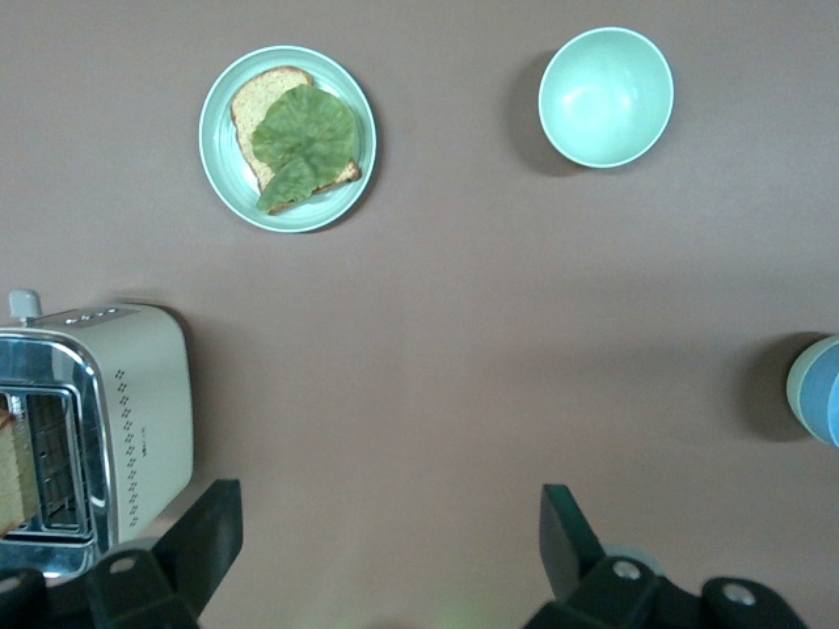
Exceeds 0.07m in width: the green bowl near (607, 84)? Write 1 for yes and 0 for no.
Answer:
1
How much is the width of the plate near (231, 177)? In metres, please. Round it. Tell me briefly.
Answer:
About 0.20m across.
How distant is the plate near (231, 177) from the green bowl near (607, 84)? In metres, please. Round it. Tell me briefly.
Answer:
Best guess: 0.43m.
